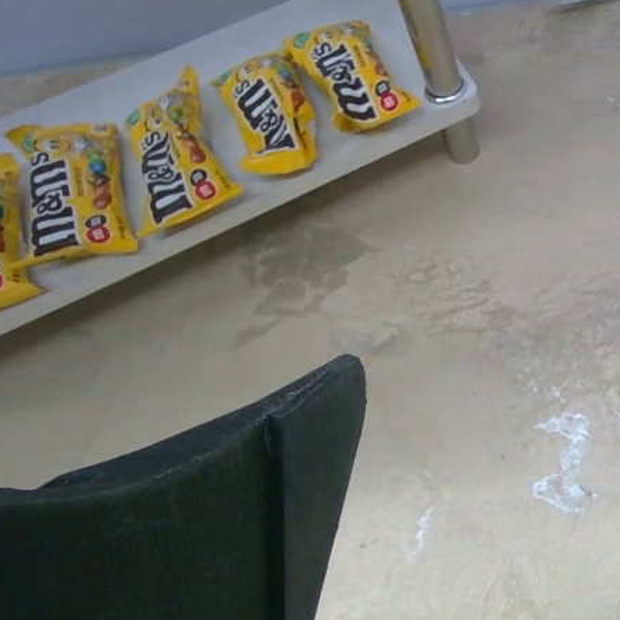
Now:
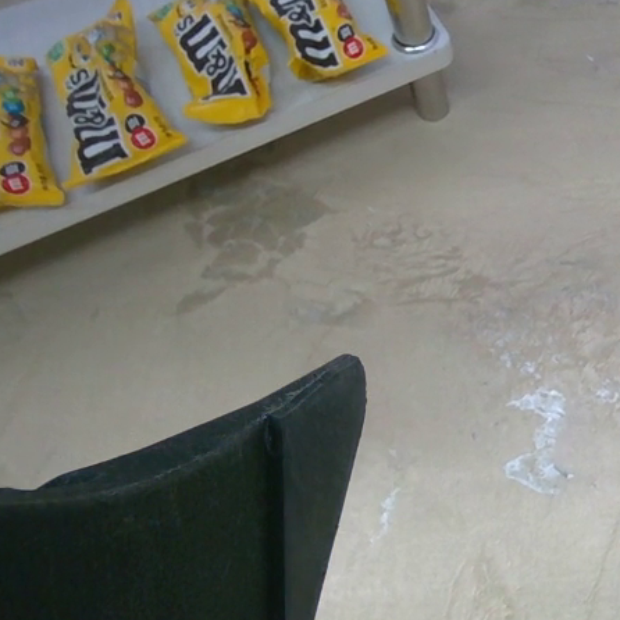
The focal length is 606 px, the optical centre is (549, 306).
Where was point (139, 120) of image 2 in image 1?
[202, 174]
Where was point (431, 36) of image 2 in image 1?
[460, 87]
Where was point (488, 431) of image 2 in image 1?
[516, 453]
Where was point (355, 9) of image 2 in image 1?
[391, 66]
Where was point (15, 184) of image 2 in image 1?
[98, 234]
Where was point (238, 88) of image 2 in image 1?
[287, 142]
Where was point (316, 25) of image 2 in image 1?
[356, 83]
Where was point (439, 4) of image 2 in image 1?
[469, 57]
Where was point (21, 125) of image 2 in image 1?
[104, 183]
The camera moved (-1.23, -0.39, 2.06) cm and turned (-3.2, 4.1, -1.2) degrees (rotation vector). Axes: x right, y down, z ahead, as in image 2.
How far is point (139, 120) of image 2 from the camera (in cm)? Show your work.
Same point in image 1: (202, 174)
Lens distortion: small
Without the rotation = (202, 174) rotated by (3.2, -4.1, 1.2) degrees = (140, 123)
Disparity in y = 123 - 120 = 3 px, too small to triangulate
Depth by eye ≈ 33.5 cm
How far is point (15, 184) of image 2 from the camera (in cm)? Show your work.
Same point in image 1: (98, 234)
Lens distortion: too large to triangulate
Depth by eye ≈ 32.5 cm
